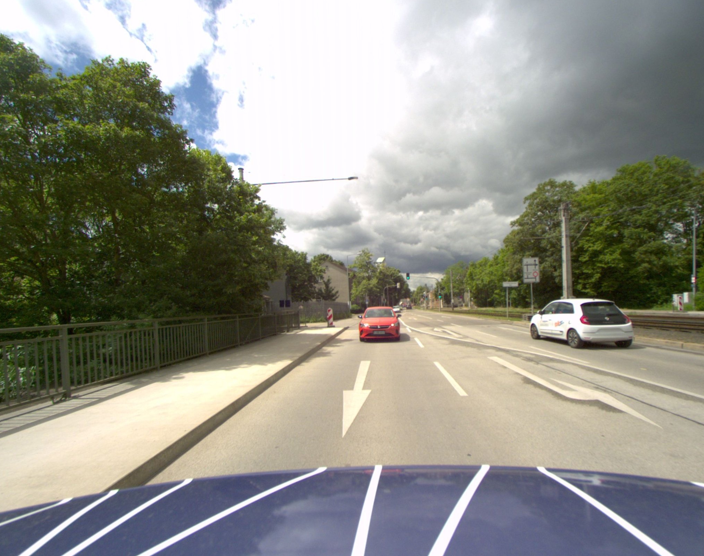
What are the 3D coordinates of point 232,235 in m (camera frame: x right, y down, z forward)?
(-4.49, -1.55, 12.74)

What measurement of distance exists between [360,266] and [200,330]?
59.3 meters

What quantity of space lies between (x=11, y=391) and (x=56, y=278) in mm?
6119

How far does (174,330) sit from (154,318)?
1.11 meters

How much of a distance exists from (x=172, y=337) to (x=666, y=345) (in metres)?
14.0

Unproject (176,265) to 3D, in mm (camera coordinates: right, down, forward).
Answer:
(-5301, -350, 10302)

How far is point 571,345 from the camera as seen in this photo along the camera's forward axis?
359 inches

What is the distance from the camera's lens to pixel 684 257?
30677 mm

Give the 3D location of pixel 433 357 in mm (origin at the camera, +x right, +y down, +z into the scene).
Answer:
(2540, 2446, 9370)

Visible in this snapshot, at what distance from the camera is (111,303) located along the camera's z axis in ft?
29.7

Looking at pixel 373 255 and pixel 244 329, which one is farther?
pixel 373 255

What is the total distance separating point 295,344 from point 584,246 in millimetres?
37314

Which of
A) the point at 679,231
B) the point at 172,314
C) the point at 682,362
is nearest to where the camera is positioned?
the point at 682,362

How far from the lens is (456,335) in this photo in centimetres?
1512

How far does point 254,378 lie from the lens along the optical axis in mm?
6880

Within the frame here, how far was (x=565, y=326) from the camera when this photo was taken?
30.8 feet

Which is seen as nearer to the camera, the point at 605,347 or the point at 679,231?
the point at 605,347

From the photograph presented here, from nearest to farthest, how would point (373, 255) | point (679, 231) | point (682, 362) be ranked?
point (682, 362), point (679, 231), point (373, 255)

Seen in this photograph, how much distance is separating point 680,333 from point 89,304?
1965cm

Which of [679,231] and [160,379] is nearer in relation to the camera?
[160,379]

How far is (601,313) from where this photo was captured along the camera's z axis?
8060 mm

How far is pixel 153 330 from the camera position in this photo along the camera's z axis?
853 centimetres

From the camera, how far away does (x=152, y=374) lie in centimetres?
724
